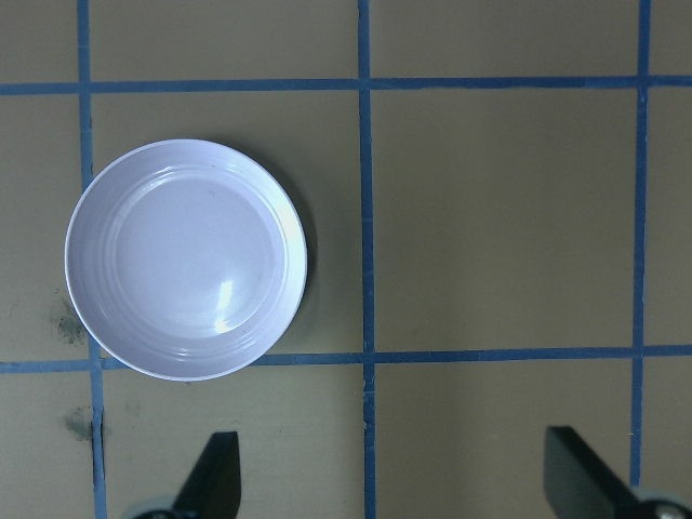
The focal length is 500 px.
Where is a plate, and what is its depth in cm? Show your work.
Pixel: (186, 254)
Edge pixels: (65, 260), (306, 260)
Apparent span = 306 − 65 = 241 px
Real span ≈ 19.7 cm
Depth = focal length × real span ÷ apparent span = 500 × 19.7 ÷ 241 = 40.9 cm
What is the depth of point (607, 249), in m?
0.442
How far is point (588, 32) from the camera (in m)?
0.433
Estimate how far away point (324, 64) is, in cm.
43.1
